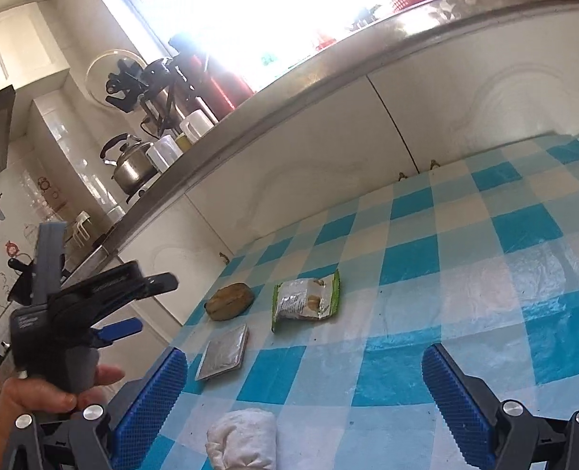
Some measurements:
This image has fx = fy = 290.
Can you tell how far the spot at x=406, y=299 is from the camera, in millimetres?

It's about 209 millimetres away.

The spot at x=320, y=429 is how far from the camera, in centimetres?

The depth is 15.1 centimetres.

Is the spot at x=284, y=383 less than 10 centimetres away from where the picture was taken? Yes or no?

No.

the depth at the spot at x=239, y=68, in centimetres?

The spot at x=239, y=68 sits about 80.5 centimetres away.

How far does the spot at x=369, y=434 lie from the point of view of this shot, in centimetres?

Depth: 13.1 centimetres.

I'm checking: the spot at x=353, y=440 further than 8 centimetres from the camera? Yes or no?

Yes.

